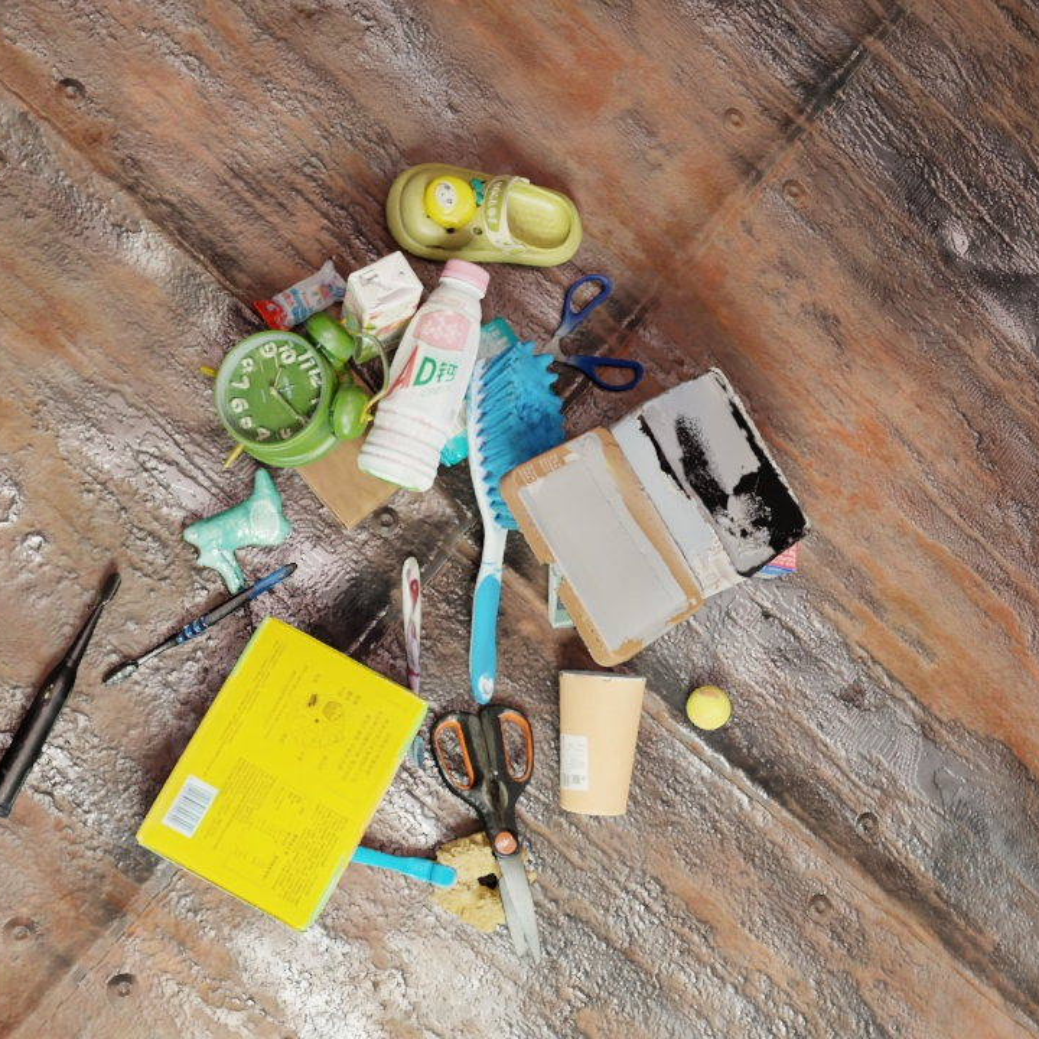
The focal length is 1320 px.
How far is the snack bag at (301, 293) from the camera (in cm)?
117.8
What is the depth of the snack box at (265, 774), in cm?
108.9
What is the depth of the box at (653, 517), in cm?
111.5
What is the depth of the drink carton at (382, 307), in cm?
114.6
